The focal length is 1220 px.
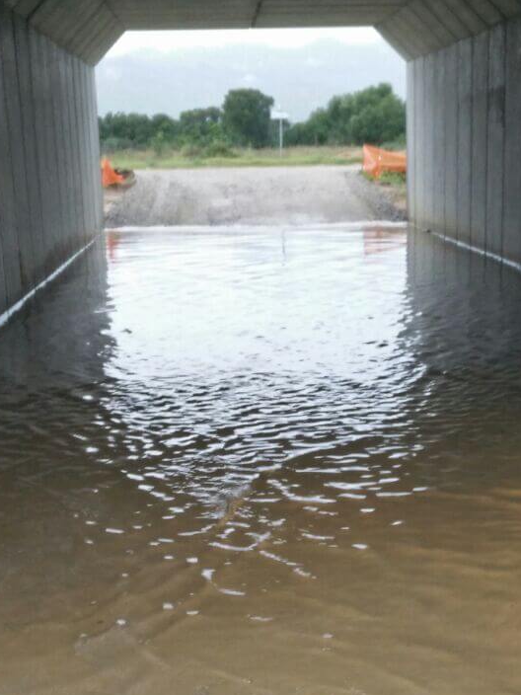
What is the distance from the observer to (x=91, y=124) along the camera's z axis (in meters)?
27.6

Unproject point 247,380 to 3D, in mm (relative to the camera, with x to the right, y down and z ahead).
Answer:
(-112, 290, 10450)

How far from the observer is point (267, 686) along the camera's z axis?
4.55 m

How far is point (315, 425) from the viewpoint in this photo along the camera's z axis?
28.4ft

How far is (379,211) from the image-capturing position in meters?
32.3

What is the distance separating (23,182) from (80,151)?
7874 mm

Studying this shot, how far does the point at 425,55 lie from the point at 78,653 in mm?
22920

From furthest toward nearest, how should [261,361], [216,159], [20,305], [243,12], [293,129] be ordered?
[293,129], [216,159], [243,12], [20,305], [261,361]

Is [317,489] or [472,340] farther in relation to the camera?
[472,340]

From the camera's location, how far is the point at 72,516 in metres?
6.75

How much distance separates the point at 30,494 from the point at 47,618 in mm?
2026

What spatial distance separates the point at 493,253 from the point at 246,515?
586 inches

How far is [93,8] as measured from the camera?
71.4 ft

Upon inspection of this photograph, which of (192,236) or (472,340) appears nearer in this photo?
(472,340)

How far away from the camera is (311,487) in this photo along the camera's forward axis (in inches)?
284

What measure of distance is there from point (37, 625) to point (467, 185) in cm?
1869

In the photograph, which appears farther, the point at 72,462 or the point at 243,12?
the point at 243,12

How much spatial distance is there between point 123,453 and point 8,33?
1030 cm

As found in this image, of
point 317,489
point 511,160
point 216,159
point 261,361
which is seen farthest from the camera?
point 216,159

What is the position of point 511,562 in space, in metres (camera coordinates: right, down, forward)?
(1.22, 1.04, 5.81)

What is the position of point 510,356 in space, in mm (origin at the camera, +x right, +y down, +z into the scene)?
(2351, 93, 11431)

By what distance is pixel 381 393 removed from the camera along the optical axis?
32.0 ft

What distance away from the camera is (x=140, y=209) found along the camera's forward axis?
34236 mm
